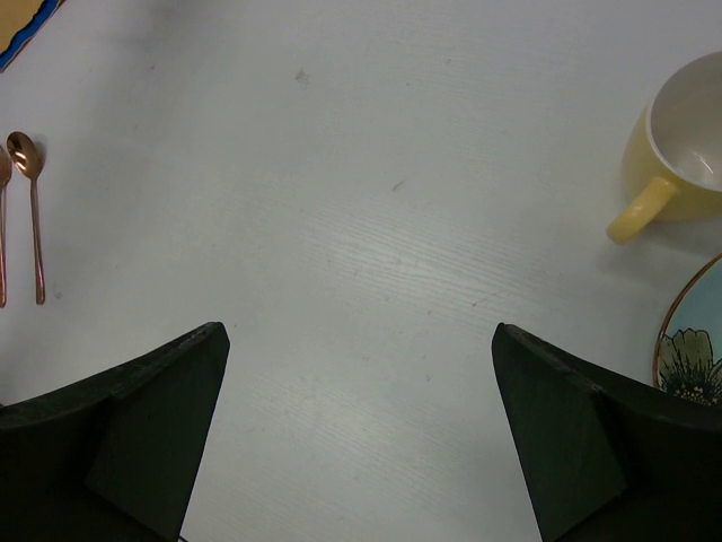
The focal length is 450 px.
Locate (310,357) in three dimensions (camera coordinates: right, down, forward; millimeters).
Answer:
(-39, 75, 378)

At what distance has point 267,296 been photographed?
0.399 metres

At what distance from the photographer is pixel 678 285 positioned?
30.3cm

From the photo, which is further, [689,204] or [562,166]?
[562,166]

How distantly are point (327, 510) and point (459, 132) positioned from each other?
327mm

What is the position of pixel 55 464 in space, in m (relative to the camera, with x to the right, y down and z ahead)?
(-0.047, 0.030, 0.068)

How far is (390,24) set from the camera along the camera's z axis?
15.99 inches

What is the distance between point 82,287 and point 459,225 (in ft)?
1.313

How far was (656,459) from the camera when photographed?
66 millimetres

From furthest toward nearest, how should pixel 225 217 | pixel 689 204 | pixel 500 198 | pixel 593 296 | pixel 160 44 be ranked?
pixel 160 44 → pixel 225 217 → pixel 500 198 → pixel 593 296 → pixel 689 204

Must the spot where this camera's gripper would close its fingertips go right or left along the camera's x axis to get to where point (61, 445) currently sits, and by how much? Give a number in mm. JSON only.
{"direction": "left", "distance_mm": 46}

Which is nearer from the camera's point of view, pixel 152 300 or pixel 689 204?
pixel 689 204

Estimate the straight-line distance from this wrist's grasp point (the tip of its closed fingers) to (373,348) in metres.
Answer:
0.218

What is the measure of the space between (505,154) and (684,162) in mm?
120

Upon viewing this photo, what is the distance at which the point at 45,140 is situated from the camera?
529 mm

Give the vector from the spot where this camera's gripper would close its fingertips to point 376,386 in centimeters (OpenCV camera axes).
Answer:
(1.5, 7.3, 20.8)

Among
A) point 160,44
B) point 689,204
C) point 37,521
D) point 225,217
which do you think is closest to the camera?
point 37,521

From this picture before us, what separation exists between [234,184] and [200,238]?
6.2 centimetres

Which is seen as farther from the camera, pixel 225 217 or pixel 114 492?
pixel 225 217

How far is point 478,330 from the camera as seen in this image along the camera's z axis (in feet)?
1.114

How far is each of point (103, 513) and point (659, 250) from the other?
35.2 cm

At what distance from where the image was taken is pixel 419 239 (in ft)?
1.198

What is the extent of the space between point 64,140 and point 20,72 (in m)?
0.142

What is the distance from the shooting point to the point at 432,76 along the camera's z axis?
1.263ft

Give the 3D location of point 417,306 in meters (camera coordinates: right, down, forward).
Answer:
(0.049, 0.030, 0.357)

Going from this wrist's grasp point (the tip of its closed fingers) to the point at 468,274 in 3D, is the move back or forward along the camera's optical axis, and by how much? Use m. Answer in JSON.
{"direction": "forward", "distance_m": 0.199}

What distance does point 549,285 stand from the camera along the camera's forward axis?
329mm
